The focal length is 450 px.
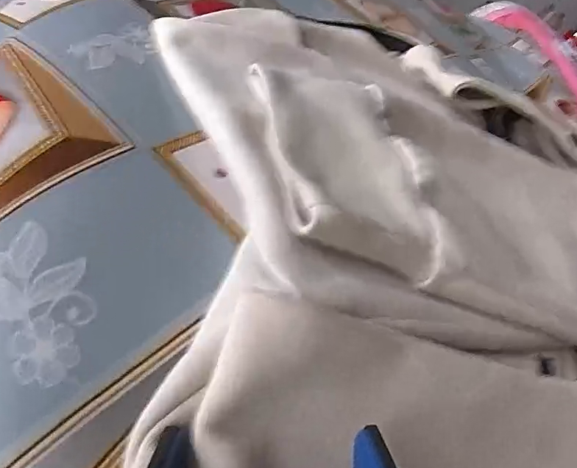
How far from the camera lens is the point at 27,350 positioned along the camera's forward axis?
11.7cm

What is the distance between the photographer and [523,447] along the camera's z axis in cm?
15.8

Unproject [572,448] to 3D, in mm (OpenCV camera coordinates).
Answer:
(143, 96, 172)

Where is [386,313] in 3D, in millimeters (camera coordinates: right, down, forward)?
(36, 28, 162)

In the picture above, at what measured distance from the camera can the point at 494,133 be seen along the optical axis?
351 millimetres

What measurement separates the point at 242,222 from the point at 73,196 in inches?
2.63

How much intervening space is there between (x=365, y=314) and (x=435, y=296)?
45 millimetres

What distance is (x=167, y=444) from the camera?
0.098 m

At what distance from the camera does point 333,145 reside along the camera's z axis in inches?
7.98

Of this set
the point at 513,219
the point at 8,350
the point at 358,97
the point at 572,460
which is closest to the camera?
the point at 8,350

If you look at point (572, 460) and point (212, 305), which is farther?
point (572, 460)

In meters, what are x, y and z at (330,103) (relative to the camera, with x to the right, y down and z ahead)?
(0.021, -0.066, 0.221)

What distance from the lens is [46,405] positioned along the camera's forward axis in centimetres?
10.9

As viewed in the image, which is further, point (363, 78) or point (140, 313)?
point (363, 78)

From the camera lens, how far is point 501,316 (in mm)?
196

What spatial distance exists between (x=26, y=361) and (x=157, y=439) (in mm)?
47

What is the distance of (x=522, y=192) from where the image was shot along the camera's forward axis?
0.958ft

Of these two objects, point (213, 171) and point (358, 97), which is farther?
point (358, 97)

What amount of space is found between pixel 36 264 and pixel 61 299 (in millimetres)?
17

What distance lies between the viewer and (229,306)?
14.2 centimetres

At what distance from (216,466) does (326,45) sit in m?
0.264

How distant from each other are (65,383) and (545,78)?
68.4 cm

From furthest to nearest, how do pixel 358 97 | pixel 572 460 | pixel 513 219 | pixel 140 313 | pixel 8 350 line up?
1. pixel 513 219
2. pixel 358 97
3. pixel 572 460
4. pixel 140 313
5. pixel 8 350
